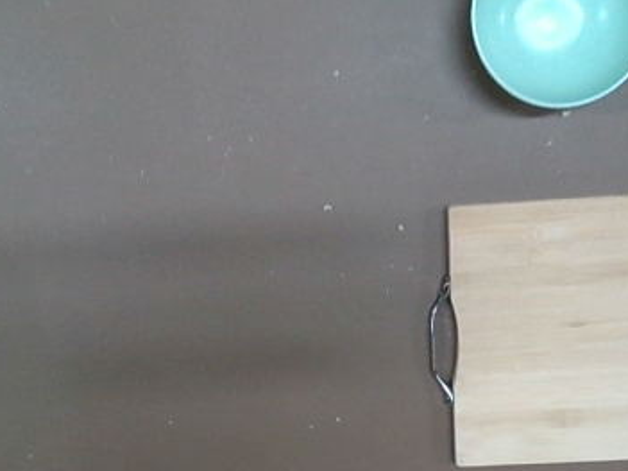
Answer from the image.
Give me the depth of point <509, 115>. I need it in meters. Just the number. 0.566
What distance separates point <124, 256> from the camera (meters)? Just the number. 0.614
How much distance separates the camera from point <86, 33> (meters)? Just the number. 0.588
Depth reading at point <42, 104> (meters)? Just the number. 0.600
How far off is point <396, 273> from whoever took this picture (meters)? Just the number. 0.593
camera to point <110, 158> distance pls
I need it in meters. Just the number. 0.601
How far into the scene is point <170, 122>, counting from the camera (meters)? Just the number. 0.592
